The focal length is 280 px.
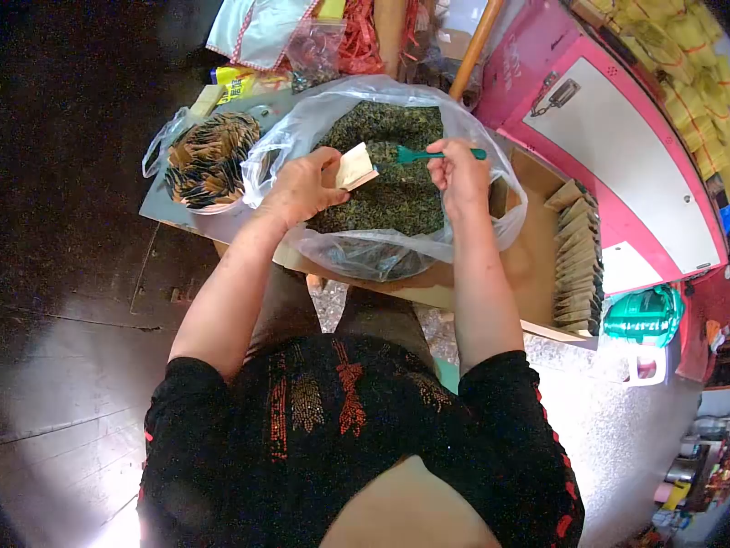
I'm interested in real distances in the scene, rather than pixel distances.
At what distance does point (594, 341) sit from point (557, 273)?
0.686 feet

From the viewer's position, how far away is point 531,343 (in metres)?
1.095

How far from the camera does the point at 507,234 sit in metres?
0.333

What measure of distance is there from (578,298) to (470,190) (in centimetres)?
36.2

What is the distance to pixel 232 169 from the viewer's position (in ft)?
1.080

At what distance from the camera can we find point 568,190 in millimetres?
475

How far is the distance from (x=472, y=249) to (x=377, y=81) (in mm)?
296

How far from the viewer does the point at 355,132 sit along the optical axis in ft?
1.334

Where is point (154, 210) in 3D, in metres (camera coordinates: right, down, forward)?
(-0.395, -0.117, 0.406)

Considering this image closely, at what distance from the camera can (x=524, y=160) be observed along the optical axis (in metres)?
0.501

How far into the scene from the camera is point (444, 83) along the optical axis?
2.335 feet

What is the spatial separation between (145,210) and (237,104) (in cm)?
28.8

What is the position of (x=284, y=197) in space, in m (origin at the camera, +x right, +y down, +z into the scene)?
(-0.089, -0.084, 0.294)

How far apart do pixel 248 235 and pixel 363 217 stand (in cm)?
16.2

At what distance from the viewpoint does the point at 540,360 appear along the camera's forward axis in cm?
108.5

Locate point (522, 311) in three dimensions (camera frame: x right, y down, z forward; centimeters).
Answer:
(37.0, 8.9, 57.9)

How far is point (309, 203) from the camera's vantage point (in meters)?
0.309

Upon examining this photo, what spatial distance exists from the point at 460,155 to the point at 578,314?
39.2 cm
